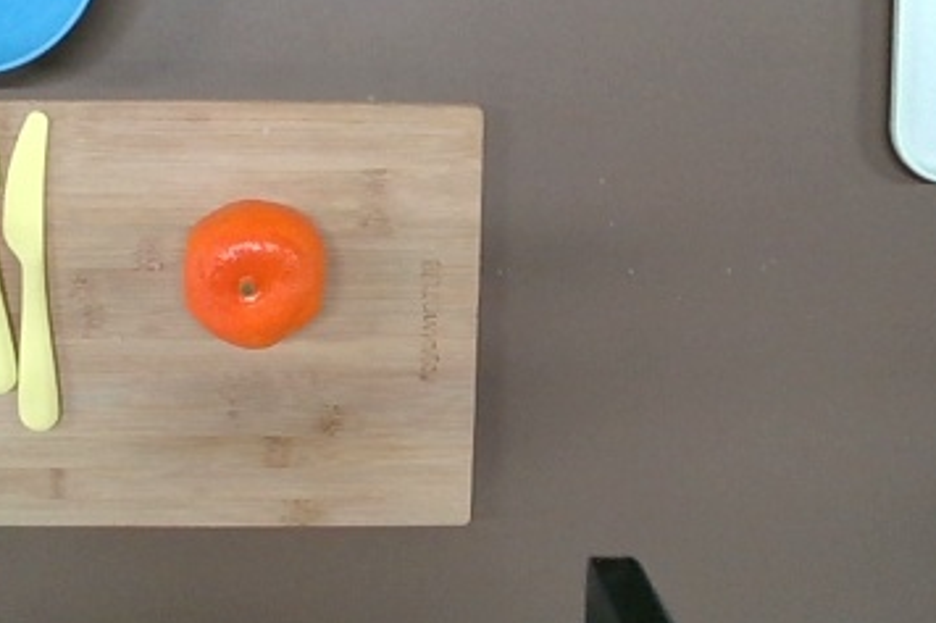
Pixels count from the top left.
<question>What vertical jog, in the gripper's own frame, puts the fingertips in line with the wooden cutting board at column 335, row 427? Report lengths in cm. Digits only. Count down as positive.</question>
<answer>10.1</answer>
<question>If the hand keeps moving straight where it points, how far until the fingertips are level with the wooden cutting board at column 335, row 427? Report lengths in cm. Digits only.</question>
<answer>39.3</answer>
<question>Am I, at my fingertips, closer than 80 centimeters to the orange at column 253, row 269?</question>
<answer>yes</answer>
